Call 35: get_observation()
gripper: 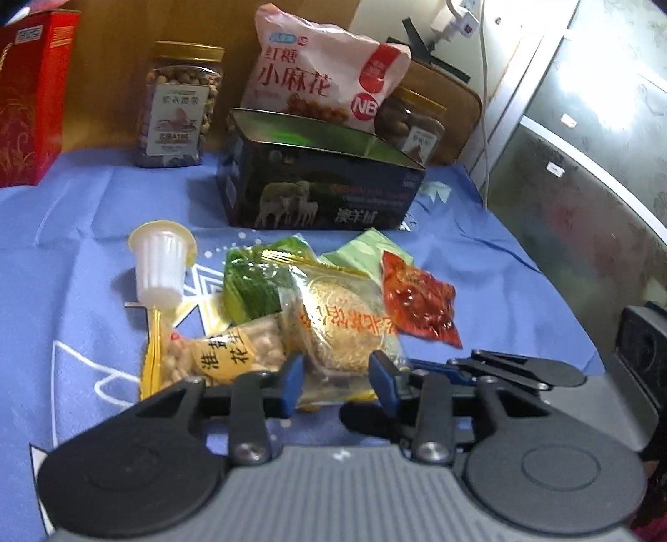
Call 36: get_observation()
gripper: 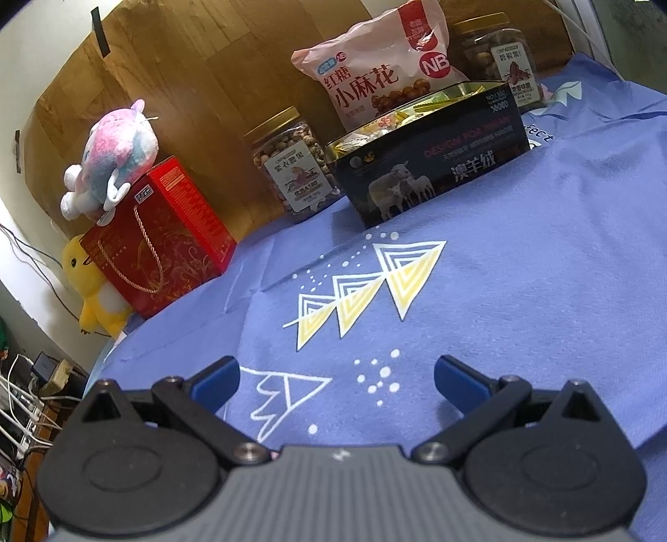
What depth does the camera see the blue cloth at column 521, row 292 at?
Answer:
6.6 inches
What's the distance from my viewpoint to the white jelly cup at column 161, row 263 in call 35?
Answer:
6.4 inches
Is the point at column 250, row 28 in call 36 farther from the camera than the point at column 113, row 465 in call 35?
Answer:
yes
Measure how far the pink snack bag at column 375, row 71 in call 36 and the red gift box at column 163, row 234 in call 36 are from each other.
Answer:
15.0 inches
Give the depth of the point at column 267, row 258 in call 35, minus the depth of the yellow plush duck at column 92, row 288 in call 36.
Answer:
-8.7 inches
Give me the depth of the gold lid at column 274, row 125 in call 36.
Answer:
15.0 inches
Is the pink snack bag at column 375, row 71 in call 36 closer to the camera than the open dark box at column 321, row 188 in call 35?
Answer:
no
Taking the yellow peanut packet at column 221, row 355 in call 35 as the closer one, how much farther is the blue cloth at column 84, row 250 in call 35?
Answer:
1.0 inches
